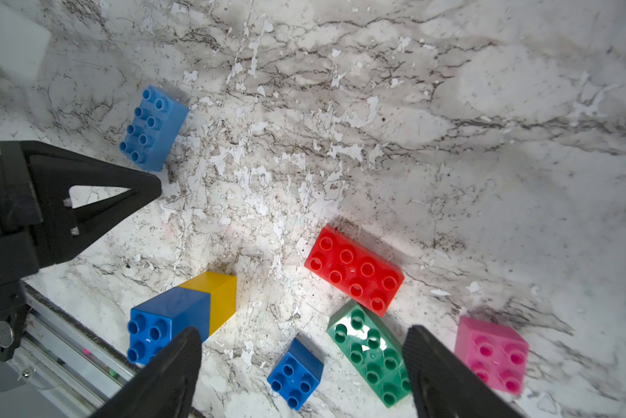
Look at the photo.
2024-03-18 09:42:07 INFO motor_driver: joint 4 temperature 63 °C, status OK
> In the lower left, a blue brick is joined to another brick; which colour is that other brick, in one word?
Yellow
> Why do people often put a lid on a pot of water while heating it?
A lid traps heat so the water boils sooner.
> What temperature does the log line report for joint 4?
63 °C
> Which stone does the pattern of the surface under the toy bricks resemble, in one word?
Marble
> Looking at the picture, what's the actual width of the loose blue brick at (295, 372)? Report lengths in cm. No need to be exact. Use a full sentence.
The breadth of the loose blue brick at (295, 372) is about 3 cm.
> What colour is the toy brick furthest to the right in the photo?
The brick furthest to the right is pink.
